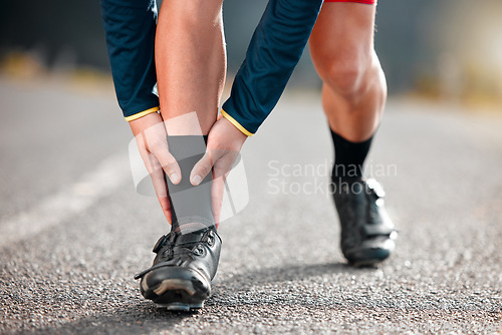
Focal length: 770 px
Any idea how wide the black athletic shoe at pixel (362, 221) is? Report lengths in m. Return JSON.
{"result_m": 0.09}
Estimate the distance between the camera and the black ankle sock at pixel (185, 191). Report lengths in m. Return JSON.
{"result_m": 1.19}
